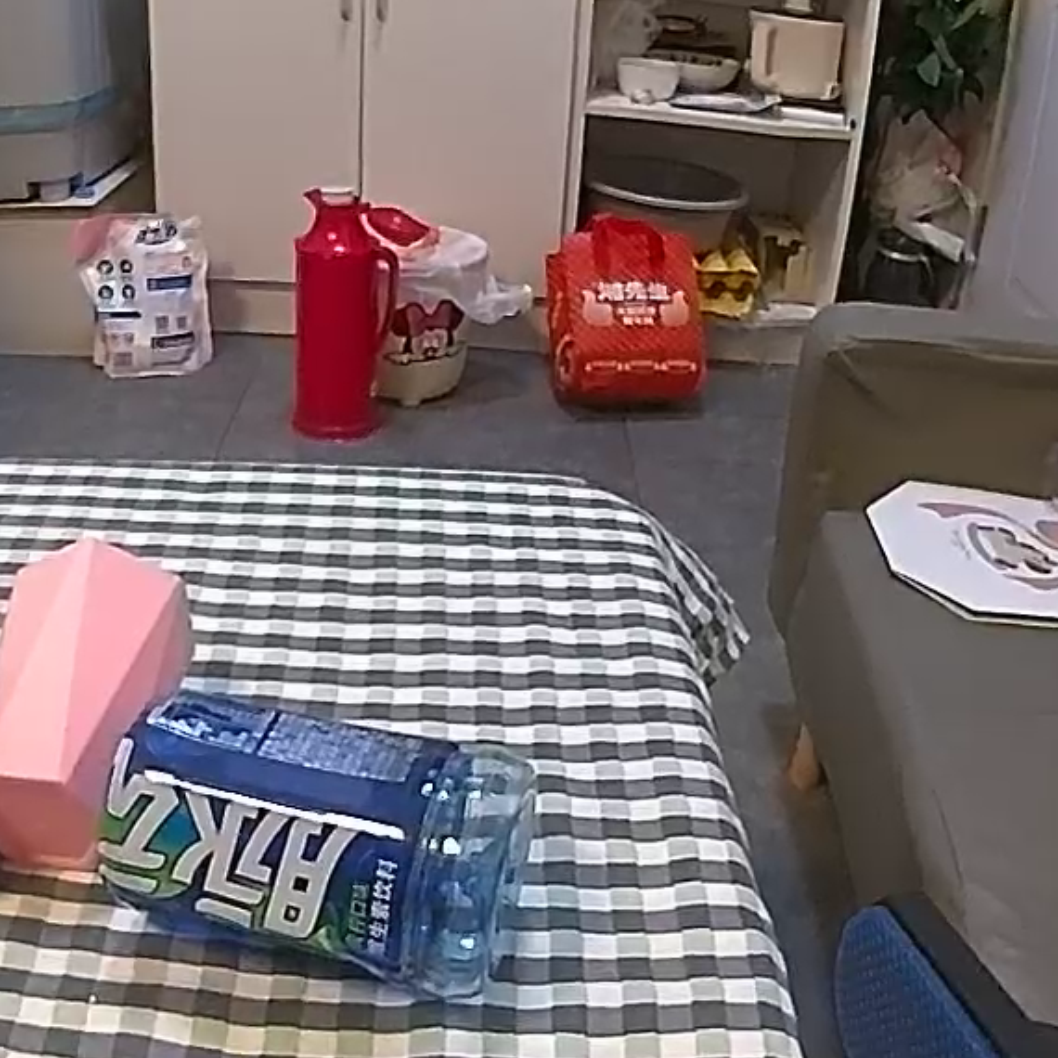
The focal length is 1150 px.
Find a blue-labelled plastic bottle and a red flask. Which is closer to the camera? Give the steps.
Blue-labelled plastic bottle: at (372, 851), depth ≈ 28.1 cm
Red flask: at (342, 264), depth ≈ 154.0 cm
Compare the depths: 28.1 < 154.0
Closer to the camera: blue-labelled plastic bottle
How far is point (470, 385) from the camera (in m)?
1.84
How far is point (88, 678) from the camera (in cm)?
34.7
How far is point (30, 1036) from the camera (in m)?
0.29
